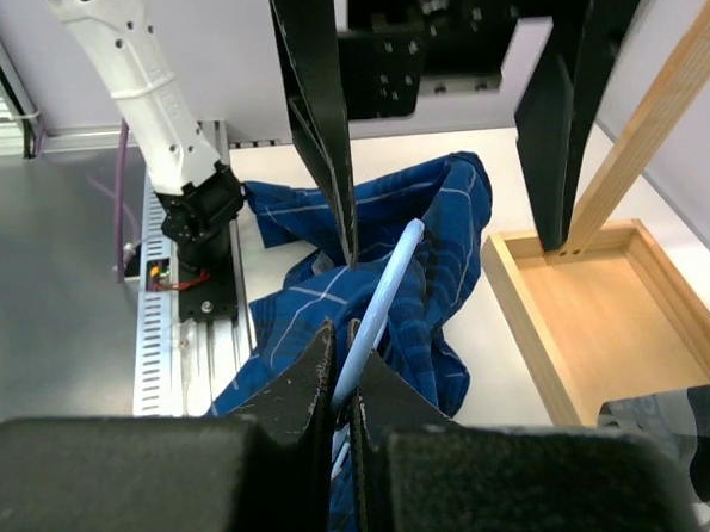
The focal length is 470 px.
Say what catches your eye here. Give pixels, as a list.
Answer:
- hanger (383, 292)

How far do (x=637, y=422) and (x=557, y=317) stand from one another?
30.5 cm

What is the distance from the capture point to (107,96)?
0.731m

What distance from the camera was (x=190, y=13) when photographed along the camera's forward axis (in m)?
0.668

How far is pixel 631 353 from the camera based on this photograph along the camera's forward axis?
589 millimetres

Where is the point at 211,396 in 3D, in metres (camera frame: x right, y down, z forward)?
(-0.157, 0.143, 0.510)

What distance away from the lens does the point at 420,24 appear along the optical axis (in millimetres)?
188

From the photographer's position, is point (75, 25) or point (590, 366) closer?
point (75, 25)

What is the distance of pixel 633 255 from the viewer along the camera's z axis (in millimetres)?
676

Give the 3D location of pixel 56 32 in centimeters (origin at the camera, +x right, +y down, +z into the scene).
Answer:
(-41.6, -32.5, 64.3)

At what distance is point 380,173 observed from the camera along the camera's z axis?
770mm

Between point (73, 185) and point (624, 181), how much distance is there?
0.751m

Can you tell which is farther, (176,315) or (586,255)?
(586,255)

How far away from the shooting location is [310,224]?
58.0 centimetres

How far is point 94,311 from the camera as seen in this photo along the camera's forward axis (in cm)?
56.1

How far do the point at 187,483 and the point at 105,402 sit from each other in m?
0.546

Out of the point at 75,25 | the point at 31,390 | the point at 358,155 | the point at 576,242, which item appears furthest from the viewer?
the point at 358,155

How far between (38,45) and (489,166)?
0.710 meters
